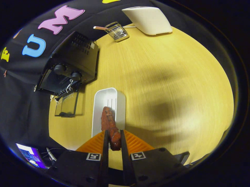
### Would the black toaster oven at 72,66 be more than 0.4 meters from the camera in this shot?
nope

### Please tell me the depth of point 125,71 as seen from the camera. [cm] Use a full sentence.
The distance between the lens and point 125,71 is 27.0 centimeters.

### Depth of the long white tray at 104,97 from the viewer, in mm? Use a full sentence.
The z-distance from the camera to the long white tray at 104,97 is 239 millimeters.

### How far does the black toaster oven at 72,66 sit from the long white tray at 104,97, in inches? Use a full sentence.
The straight-line distance between the long white tray at 104,97 and the black toaster oven at 72,66 is 6.1 inches.

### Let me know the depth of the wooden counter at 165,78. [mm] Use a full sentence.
The depth of the wooden counter at 165,78 is 203 millimeters.

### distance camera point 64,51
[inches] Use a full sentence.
In camera coordinates, point 64,51 has a depth of 7.2 inches.

